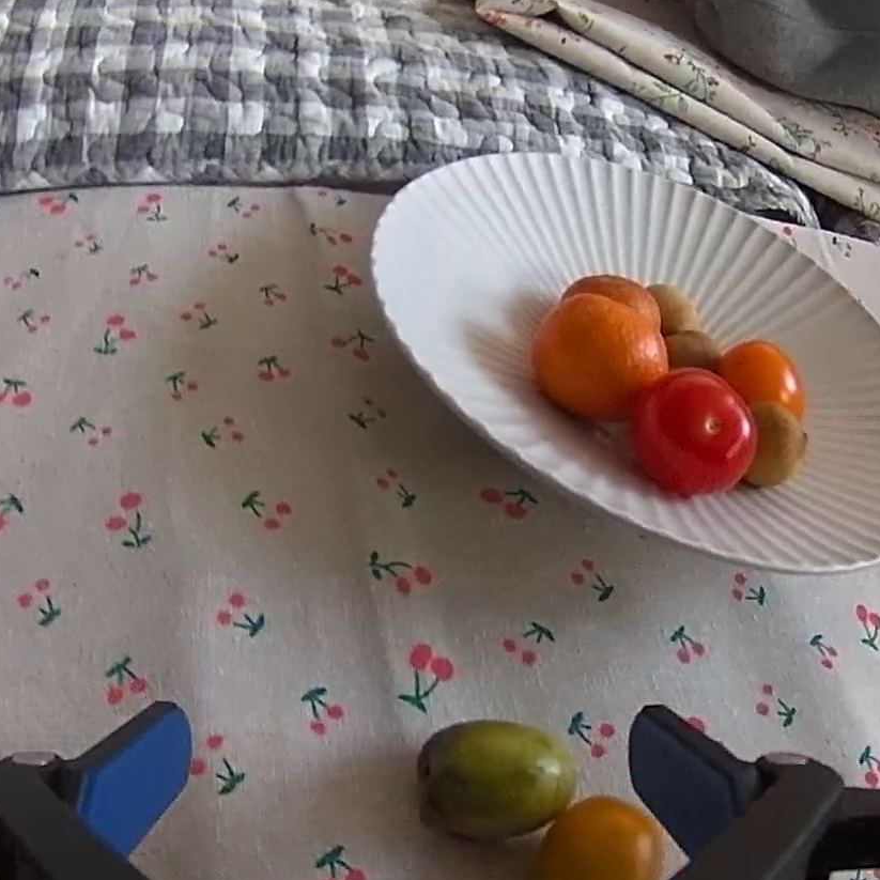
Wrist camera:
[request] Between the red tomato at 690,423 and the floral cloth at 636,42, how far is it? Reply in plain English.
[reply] They're about 28.4 cm apart.
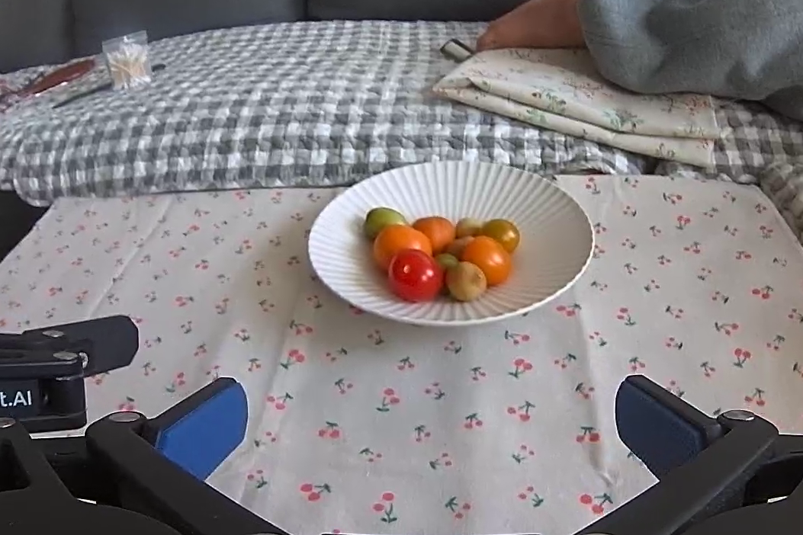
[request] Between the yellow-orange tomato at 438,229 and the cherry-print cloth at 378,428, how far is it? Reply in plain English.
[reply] They're about 17.6 cm apart.
